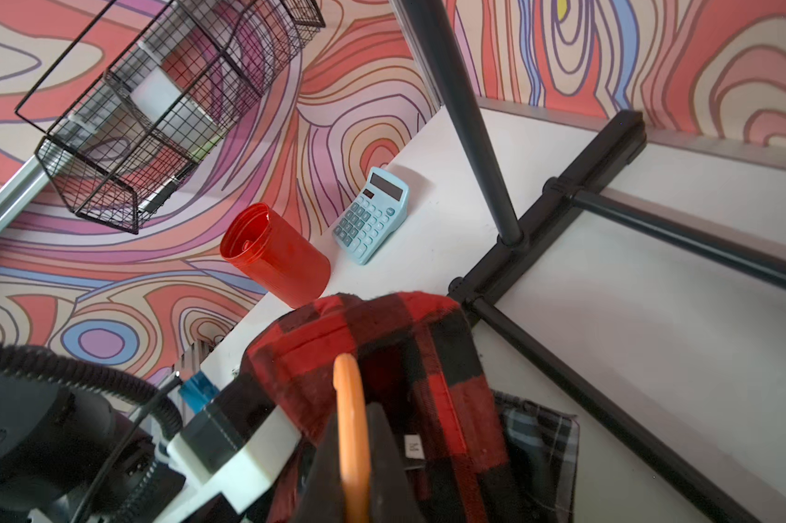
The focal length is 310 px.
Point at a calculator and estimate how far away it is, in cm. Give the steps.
Position in the image: (374, 215)
Endpoints: (349, 254), (398, 178)
Size in the image = sqrt((398 - 349)^2 + (254 - 178)^2) = 90 px
Physical size ≈ 14.4 cm
Distance from the camera = focal length * physical size / size in the image = 310 * 14.4 / 90 = 49.6 cm
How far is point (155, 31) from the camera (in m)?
0.414
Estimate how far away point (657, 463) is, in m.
0.214
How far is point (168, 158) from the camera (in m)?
0.495
